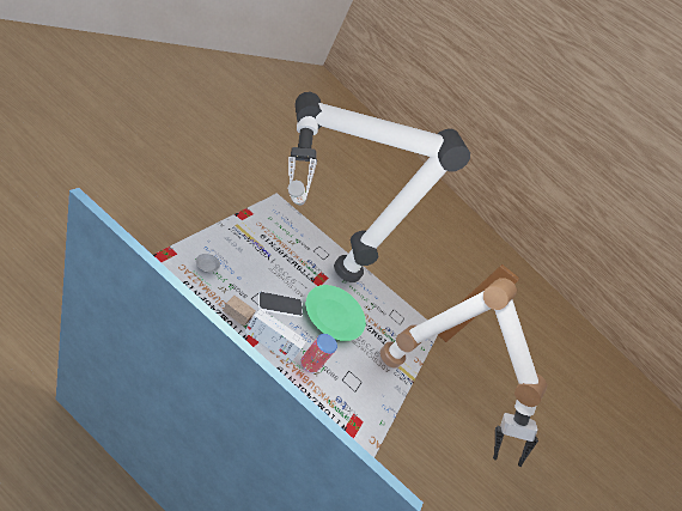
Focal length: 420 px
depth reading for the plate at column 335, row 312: 1.46 m
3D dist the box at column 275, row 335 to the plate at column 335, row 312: 0.32 m
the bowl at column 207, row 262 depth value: 1.34 m
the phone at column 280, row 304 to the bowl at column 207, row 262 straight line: 0.27 m
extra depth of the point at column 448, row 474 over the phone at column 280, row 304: 0.62 m
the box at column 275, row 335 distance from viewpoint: 1.19 m
